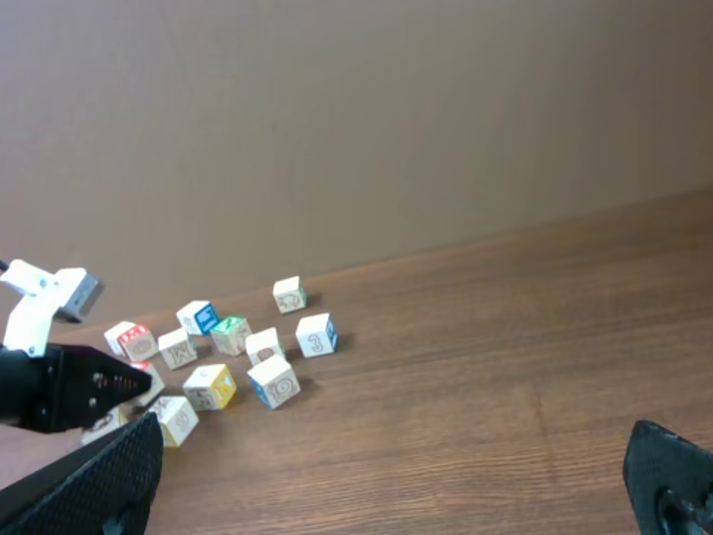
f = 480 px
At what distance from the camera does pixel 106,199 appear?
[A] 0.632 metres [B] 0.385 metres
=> A
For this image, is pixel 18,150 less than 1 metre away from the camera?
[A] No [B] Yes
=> B
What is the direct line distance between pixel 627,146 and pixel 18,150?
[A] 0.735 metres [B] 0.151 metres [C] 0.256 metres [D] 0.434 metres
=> A
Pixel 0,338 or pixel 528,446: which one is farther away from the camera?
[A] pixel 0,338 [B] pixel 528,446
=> A
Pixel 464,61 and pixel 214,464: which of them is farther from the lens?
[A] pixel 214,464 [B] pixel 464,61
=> B
